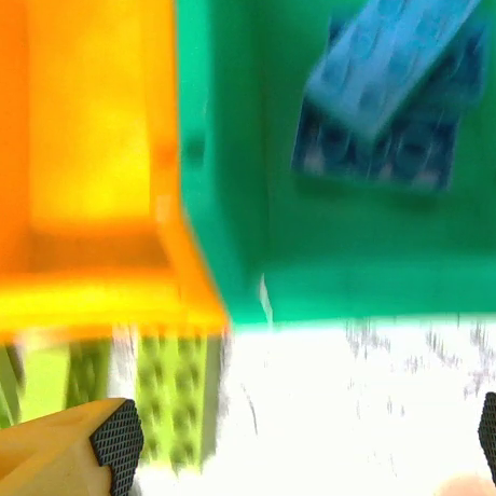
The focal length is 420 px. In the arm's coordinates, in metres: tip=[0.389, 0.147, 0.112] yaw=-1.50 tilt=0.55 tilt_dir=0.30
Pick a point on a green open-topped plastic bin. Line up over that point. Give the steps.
Green open-topped plastic bin: pixel (280, 211)
Where the gripper would land: (337, 354)
Offset right in the picture ≈ -0.023 m
Offset up in the picture ≈ 0.065 m
Picture right, in the arm's axes = (cos(yaw), sin(yaw)) = (cos(-1.50), sin(-1.50)) = (0.071, -0.997)
Picture up, in the arm's axes = (-sin(yaw), cos(yaw)) = (0.997, 0.071)
Move = offset right × picture right + offset up × picture up = -0.023 × (0.071, -0.997) + 0.065 × (0.997, 0.071) = (0.063, 0.028) m
New position = tip + move = (0.389, 0.147) + (0.063, 0.028) = (0.452, 0.175) m
Length of the move = √(0.063² + 0.028²) = 0.069 m
Lined up already (within 0.02 m)? 0.069 ≥ 0.02, so no
